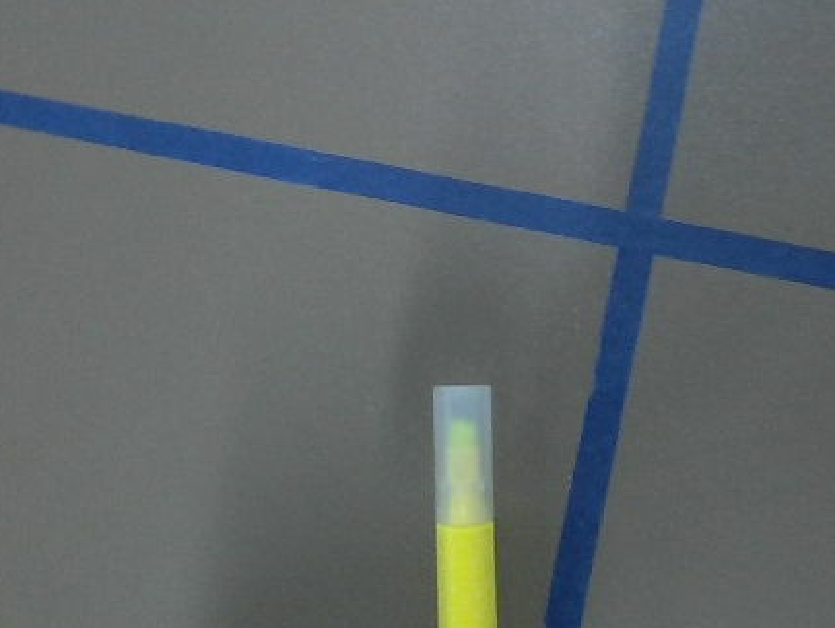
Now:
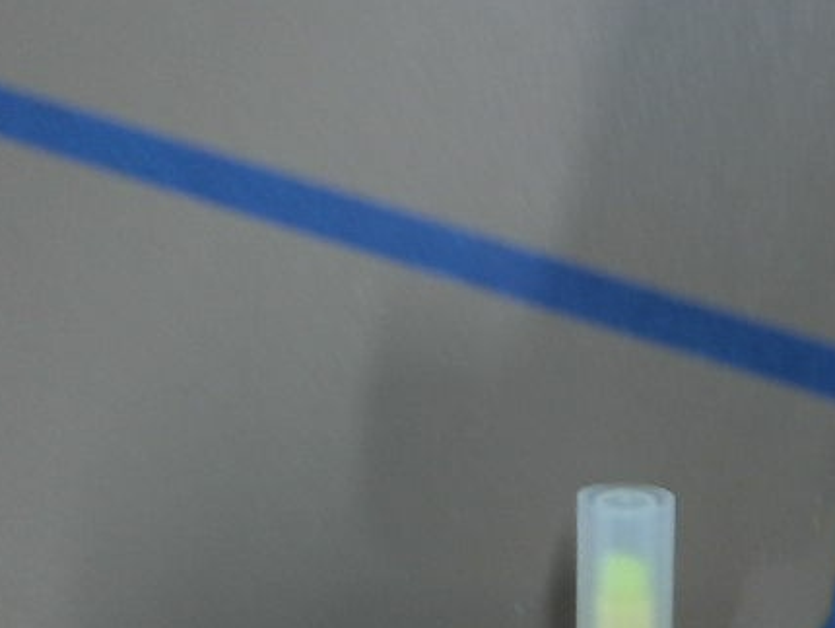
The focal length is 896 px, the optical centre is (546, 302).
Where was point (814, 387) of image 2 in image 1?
[567, 232]
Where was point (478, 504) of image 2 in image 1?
[345, 337]
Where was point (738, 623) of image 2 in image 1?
[531, 403]
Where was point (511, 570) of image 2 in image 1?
[371, 382]
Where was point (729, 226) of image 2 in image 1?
[499, 129]
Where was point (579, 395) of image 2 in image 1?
[408, 254]
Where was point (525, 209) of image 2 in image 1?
[362, 130]
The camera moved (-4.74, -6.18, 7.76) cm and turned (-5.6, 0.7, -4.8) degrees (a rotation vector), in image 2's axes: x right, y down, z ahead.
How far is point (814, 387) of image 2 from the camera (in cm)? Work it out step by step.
In image 1: (567, 232)
Lens distortion: small
Without the rotation = (567, 232) rotated by (5.6, -0.7, 4.8) degrees = (566, 145)
Disparity in x = 566 - 814 = -248 px
Pixels from centre = 566 - 546 = 20 px
Depth = (focal length * move right - pixels from centre * move ahead) / disparity = (896 * (-4.74) - 20 * 7.76) / (-248) = (-4247.04 - 155.2) / (-248) = -4402.24 / (-248) = 17.8 cm
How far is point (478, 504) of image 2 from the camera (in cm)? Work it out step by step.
In image 1: (345, 337)
Lens distortion: small
Without the rotation = (345, 337) rotated by (5.6, -0.7, 4.8) degrees = (335, 232)
Disparity in y = 232 - 504 = -272 px
Pixels from centre = 232 - 302 = -70 px
Depth = (focal length * move down - pixels from centre * move ahead) / disparity = (896 * (-6.18) - (-70) * 7.76) / (-272) = (-5537.28 - (-543.2)) / (-272) = -4994.08 / (-272) = 18.4 cm
